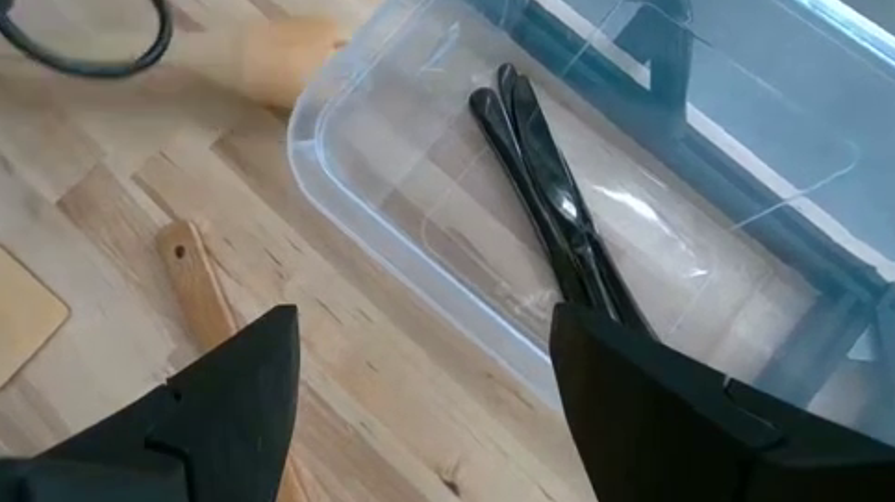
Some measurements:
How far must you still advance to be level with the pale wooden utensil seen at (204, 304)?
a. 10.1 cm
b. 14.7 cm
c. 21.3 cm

c

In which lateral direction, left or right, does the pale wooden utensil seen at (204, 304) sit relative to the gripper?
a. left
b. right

a

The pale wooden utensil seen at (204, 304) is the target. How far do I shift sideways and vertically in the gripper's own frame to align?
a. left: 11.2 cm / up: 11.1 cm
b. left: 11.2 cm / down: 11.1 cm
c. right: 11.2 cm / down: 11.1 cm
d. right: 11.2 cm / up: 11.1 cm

b

